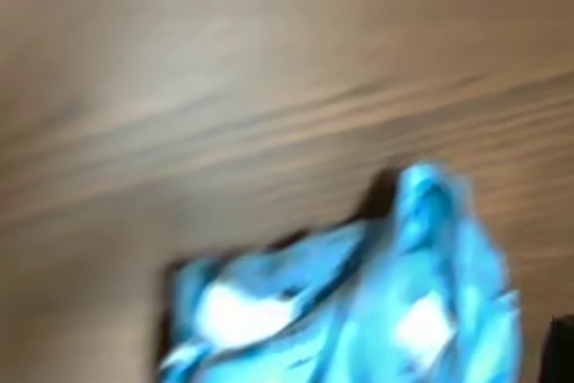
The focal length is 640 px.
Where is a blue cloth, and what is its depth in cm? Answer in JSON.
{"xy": [342, 362], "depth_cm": 30.8}
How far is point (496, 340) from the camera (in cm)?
35.3
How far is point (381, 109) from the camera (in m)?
0.41
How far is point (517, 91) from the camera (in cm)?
42.8
